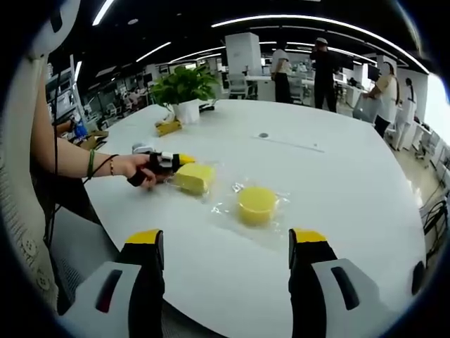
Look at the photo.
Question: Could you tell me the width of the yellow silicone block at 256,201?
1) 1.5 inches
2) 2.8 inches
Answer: 2)

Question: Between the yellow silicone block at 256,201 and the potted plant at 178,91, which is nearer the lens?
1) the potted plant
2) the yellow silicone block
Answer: 2)

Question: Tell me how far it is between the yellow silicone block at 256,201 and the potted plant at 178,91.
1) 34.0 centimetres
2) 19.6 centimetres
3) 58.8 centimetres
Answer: 3)

